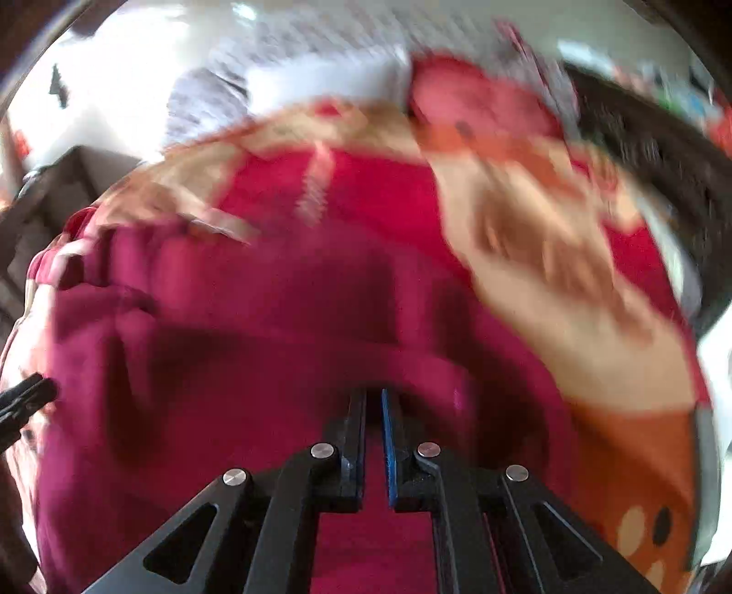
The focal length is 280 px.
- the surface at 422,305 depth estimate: 0.130 m
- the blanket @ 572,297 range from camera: 0.166 m
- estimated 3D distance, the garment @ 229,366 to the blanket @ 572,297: 0.221 m
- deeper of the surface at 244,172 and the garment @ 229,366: the surface at 244,172
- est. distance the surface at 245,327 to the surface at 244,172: 0.268 m
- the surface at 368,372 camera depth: 0.116 m
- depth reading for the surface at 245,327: 0.122 m
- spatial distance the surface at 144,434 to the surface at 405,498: 0.131 m
